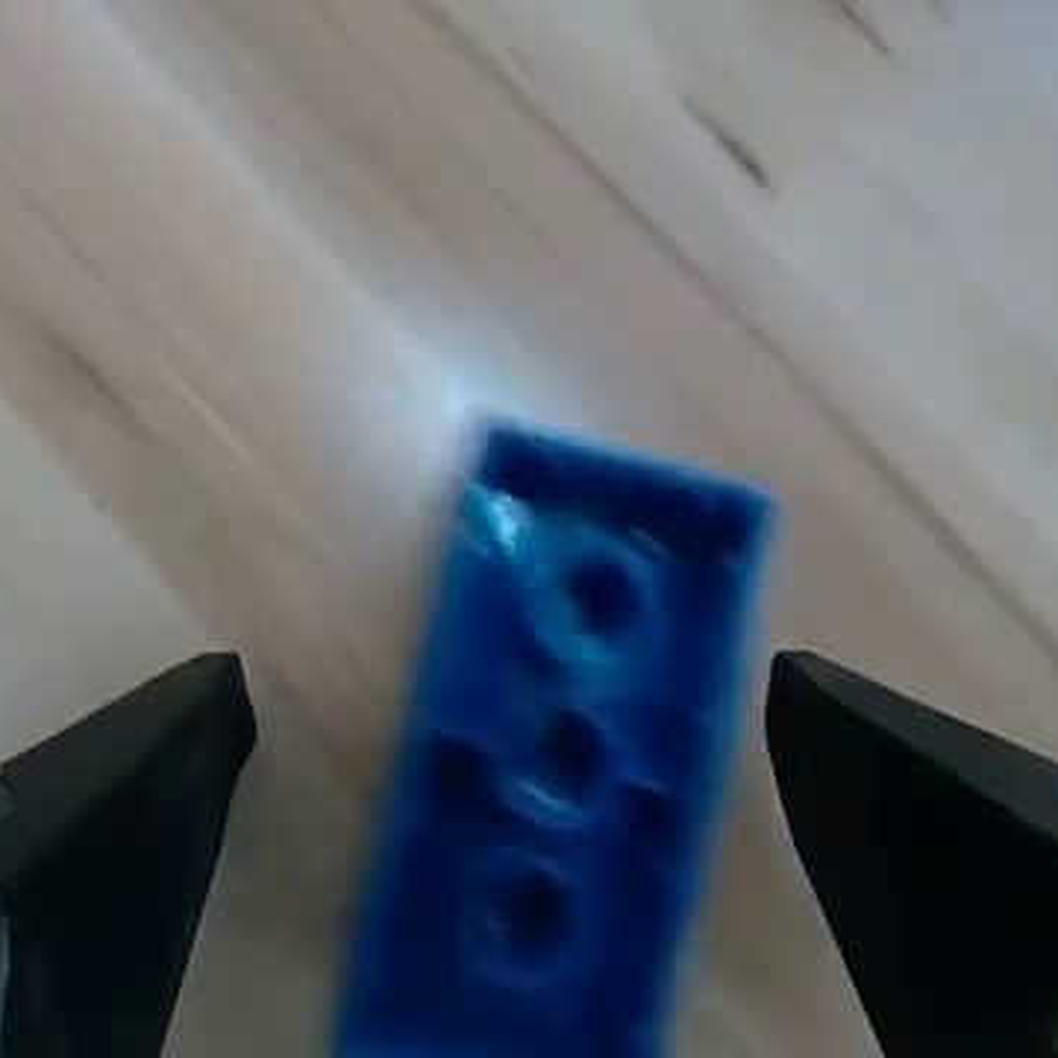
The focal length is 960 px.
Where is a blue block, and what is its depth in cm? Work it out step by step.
Location: (580, 686)
Endpoints: (408, 736), (717, 809)
Apparent span = √((717 - 408)² + (809 - 736)²) = 318 px
True span ≈ 3.9 cm
Depth = focal length × true span / apparent span = 960 × 3.9 / 318 = 11.8 cm
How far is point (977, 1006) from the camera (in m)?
0.073
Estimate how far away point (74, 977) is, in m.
0.068
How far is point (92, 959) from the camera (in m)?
0.070
